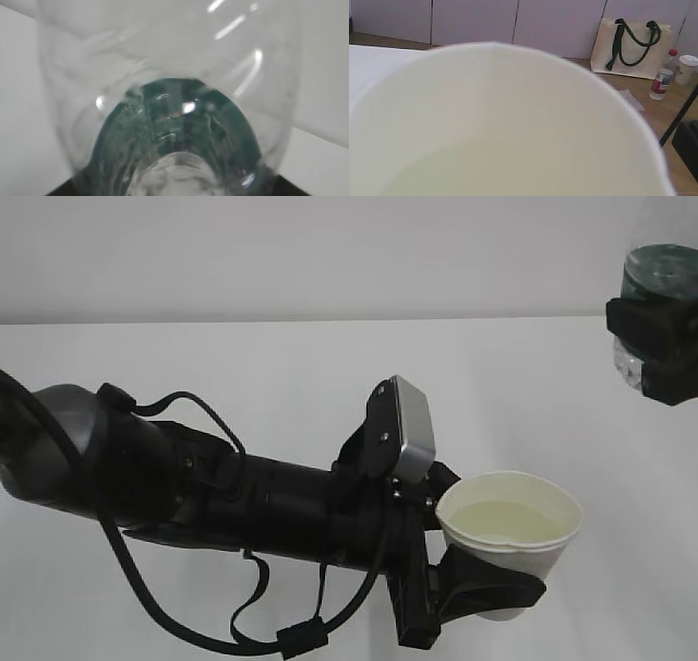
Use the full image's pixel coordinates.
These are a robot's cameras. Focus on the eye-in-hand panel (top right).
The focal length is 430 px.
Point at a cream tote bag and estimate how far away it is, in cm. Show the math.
Location: (632, 48)
Edge pixels: (596, 42), (667, 52)
Apparent span = sqrt((667 - 596)^2 + (52 - 42)^2) = 72 px
Physical span: about 35.8 cm
Depth = focal length * physical span / apparent span = 430 * 35.8 / 72 = 213.8 cm
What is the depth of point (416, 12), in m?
2.021
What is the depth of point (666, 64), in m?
2.216
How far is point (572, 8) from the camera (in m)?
2.031
